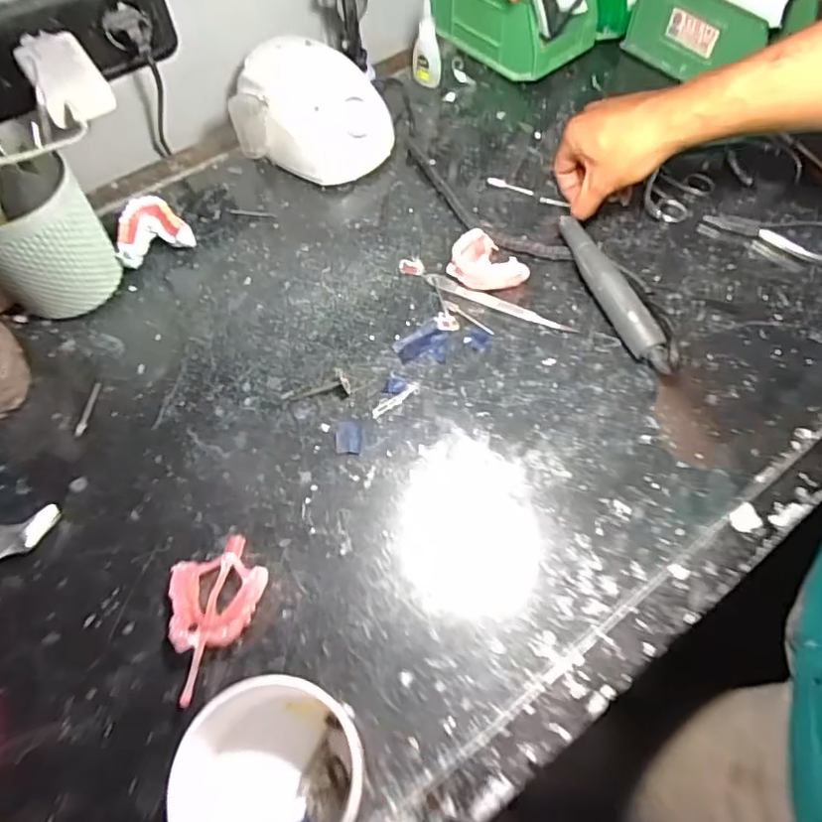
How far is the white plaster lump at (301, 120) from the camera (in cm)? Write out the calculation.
Opposite edges: (228, 112), (390, 113)
True size across the line of sight ~ 15.9 cm
Size in the image = sqrt((390 - 228)**2 + (113 - 112)**2) = 162 px
Focal length ~ 590 px
Distance from the camera = focal length * true size / size in the image = 590 * 15.9 / 162 = 57.9 cm
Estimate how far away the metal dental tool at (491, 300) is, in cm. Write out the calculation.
Opposite edges: (424, 275), (569, 332)
True size across the line of sight ~ 13.4 cm
Size in the image = sqrt((569 - 424)**2 + (332 - 275)**2) = 156 px
Distance from the camera = focal length * true size / size in the image = 590 * 13.4 / 156 = 50.7 cm
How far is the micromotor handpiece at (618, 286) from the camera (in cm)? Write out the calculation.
Opposite edges: (562, 214), (669, 374)
True size across the line of sight ~ 16.0 cm
Size in the image = sqrt((669 - 562)**2 + (374 - 214)**2) = 192 px
Distance from the camera = focal length * true size / size in the image = 590 * 16.0 / 192 = 49.2 cm
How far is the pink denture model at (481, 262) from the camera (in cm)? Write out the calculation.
Opposite edges: (461, 235), (522, 284)
True size across the line of sight ~ 6.8 cm
Size in the image = sqrt((522 - 461)**2 + (284 - 235)**2) = 78 px
Distance from the camera = focal length * true size / size in the image = 590 * 6.8 / 78 = 51.4 cm
